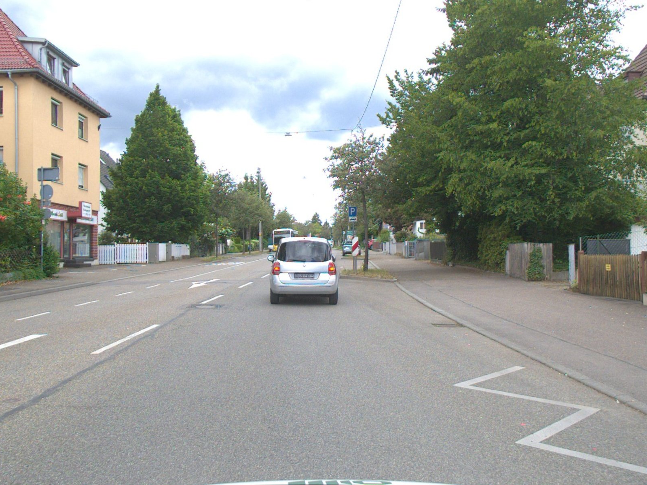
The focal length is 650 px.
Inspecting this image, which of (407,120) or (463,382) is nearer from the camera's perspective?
(463,382)

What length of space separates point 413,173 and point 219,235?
4784cm

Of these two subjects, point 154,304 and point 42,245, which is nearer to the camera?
point 154,304

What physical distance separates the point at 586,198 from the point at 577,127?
7.48 ft

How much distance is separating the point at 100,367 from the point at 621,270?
12.4 m

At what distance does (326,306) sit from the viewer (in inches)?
611

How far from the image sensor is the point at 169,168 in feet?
156

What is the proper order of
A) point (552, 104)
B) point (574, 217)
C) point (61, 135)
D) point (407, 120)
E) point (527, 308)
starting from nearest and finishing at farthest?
point (527, 308) < point (552, 104) < point (574, 217) < point (407, 120) < point (61, 135)

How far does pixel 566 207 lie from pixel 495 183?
2681mm

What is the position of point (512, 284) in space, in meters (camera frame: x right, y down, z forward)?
(5.98, 1.26, 20.84)

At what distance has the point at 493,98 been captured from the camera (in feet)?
83.0

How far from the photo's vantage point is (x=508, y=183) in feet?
79.2

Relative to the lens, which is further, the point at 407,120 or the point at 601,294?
the point at 407,120

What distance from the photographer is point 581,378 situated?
24.5 feet

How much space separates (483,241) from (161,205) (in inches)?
1075

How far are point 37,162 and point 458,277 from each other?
69.0 feet

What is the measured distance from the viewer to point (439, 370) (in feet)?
26.2

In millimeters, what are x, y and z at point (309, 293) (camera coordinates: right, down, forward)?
(-311, 1117, 14954)

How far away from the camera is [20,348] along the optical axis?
9.59 m

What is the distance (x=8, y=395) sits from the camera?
21.7 ft

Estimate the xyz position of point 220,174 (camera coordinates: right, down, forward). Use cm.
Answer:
(-852, -532, 5351)

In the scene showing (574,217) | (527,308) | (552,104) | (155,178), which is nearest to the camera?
(527,308)

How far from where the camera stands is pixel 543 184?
22345 millimetres
